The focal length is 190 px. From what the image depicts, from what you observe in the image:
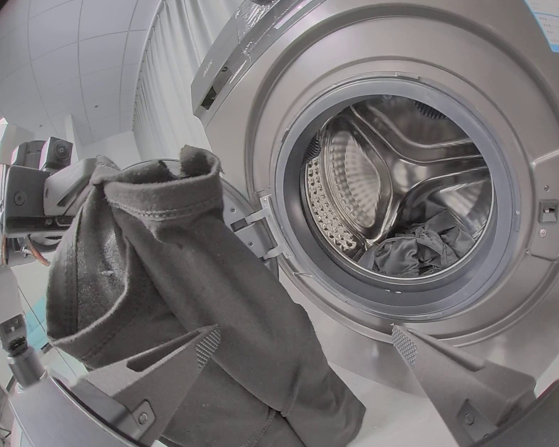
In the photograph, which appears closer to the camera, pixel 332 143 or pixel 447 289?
pixel 447 289

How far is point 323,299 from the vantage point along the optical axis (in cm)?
35.4

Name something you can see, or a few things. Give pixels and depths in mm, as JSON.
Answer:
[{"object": "drum", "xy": [388, 147], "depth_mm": 385}]

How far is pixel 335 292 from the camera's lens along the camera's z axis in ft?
1.013

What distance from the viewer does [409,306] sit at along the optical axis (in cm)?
21.9

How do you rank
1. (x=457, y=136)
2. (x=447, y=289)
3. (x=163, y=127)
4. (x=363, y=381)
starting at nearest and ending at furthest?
1. (x=447, y=289)
2. (x=457, y=136)
3. (x=363, y=381)
4. (x=163, y=127)

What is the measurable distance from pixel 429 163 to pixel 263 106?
37.1cm

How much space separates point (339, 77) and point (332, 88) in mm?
15

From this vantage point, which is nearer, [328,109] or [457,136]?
[328,109]

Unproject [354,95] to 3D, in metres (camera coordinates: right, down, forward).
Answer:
(0.072, -0.131, 0.156)

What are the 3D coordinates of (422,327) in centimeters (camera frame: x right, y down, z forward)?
(21.3, 15.8, 20.4)

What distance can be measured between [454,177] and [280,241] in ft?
1.388

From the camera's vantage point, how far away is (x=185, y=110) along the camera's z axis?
1375 millimetres

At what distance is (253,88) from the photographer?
23.8 centimetres

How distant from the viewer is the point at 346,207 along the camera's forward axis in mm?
562

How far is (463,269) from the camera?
17.9cm

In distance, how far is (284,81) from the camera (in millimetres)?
208

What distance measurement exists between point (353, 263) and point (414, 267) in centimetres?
12.4
